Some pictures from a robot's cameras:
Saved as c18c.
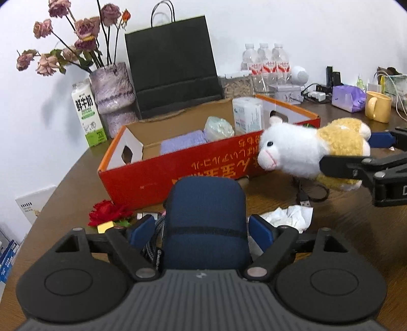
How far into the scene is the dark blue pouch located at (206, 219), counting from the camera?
~117 mm.
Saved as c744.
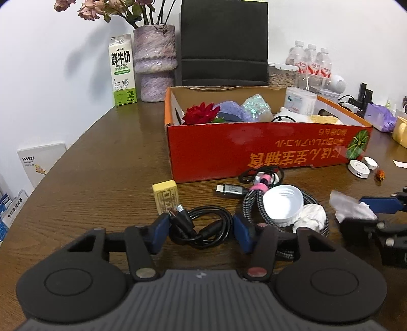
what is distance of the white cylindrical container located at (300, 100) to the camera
~302 mm.
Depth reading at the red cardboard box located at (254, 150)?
~204 mm.
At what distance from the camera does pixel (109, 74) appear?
~574 mm.
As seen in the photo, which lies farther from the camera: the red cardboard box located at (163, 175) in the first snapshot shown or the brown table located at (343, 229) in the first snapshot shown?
The red cardboard box.
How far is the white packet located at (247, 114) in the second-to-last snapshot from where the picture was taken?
~333 mm.
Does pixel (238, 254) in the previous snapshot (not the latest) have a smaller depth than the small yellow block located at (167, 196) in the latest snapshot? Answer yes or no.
Yes.
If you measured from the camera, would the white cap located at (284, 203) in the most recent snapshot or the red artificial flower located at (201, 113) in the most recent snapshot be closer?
The white cap.
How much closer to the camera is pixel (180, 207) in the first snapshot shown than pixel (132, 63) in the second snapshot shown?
369 mm.
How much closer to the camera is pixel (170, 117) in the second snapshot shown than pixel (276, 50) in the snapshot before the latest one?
388 mm.
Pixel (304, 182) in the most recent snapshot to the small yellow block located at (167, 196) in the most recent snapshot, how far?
~169 mm.
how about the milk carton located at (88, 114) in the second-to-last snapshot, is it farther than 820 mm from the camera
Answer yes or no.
No.
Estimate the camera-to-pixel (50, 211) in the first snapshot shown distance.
~290 mm.
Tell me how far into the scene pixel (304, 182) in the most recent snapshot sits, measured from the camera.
~216 mm.
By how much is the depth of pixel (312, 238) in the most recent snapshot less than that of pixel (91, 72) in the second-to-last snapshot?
381 mm.
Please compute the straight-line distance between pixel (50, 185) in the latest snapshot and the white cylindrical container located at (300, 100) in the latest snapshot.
~447 mm.
